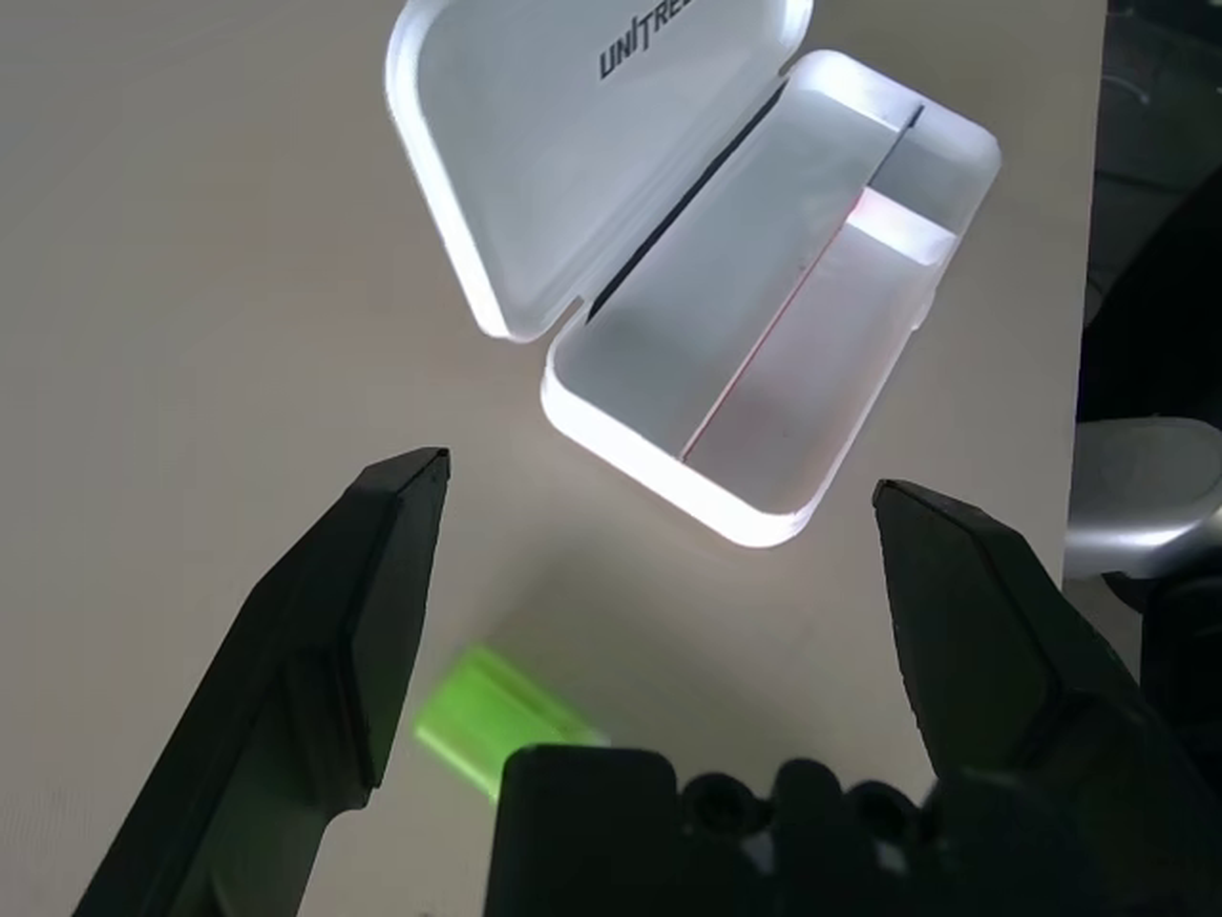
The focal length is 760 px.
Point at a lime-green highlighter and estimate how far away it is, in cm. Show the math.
Position in the image: (485, 711)
Edges: (469, 779), (542, 690)
Size in the image = √((542 − 469)² + (779 − 690)²) = 115 px
Actual size ≈ 2.4 cm
Depth = focal length × actual size ÷ size in the image = 760 × 2.4 ÷ 115 = 15.9 cm
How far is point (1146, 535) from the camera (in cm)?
38.9
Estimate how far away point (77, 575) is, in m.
0.18
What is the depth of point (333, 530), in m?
0.09
